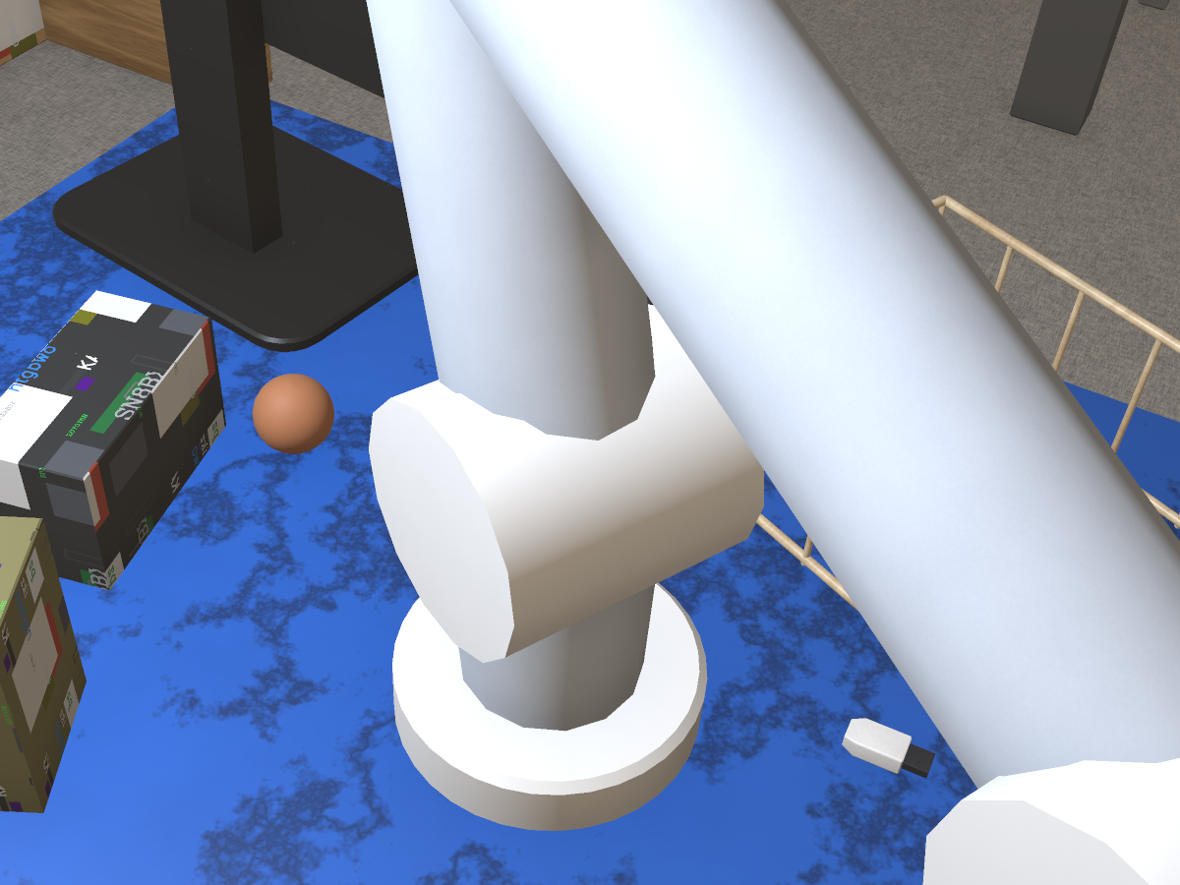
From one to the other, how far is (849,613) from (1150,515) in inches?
13.97

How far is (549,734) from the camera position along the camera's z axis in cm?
62.8

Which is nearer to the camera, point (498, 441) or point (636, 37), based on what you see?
point (636, 37)

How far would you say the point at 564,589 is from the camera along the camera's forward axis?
0.533m

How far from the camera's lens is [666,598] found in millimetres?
689

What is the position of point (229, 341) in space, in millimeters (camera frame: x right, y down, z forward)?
(-210, -59, 858)

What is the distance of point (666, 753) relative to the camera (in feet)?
2.062

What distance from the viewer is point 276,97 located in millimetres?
2270

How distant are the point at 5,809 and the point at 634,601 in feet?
0.922

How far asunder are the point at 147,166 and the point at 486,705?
508 millimetres

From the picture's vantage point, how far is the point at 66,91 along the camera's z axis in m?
2.242

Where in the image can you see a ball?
[293, 413]

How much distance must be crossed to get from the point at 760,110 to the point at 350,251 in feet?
1.809

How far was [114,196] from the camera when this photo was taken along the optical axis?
0.940 meters

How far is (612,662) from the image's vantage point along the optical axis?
1.999ft

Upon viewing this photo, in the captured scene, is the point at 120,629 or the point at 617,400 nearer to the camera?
the point at 617,400

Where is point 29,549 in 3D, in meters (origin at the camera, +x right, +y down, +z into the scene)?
(-0.224, 0.043, 0.588)

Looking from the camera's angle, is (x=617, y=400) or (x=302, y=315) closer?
(x=617, y=400)
